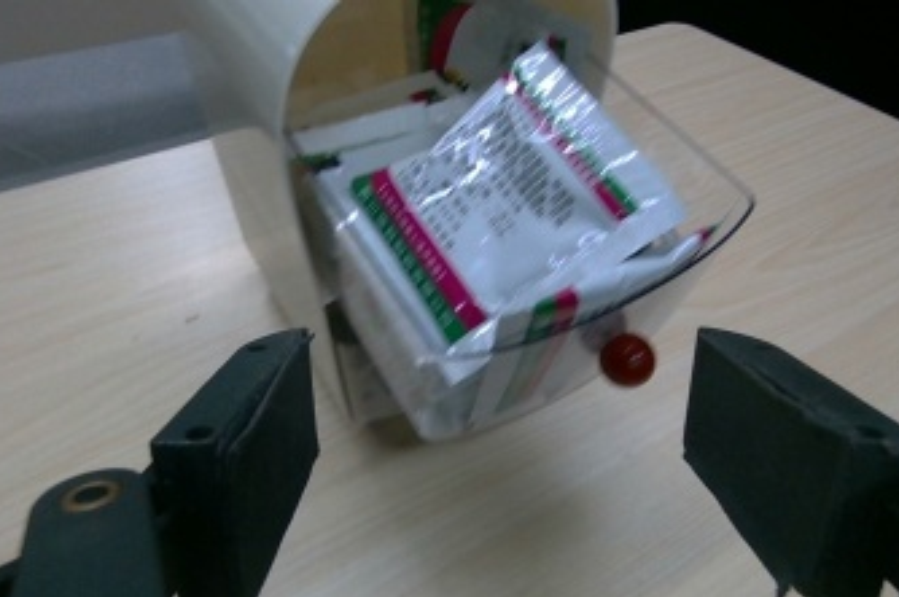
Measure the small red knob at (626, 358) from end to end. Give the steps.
Real span ≈ 1.6 cm
Edges: (610, 342), (648, 380)
Span in pixels = √((648 − 610)² + (380 − 342)²) = 54 px
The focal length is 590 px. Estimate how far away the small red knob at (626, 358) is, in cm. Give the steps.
Depth = focal length × real span ÷ span in pixels = 590 × 1.6 ÷ 54 = 17.5 cm
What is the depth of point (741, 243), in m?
0.408
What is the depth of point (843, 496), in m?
0.068
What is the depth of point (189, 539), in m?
0.069
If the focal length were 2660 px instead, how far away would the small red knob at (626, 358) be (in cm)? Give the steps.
Depth = focal length × real span ÷ span in pixels = 2660 × 1.6 ÷ 54 = 78.8 cm
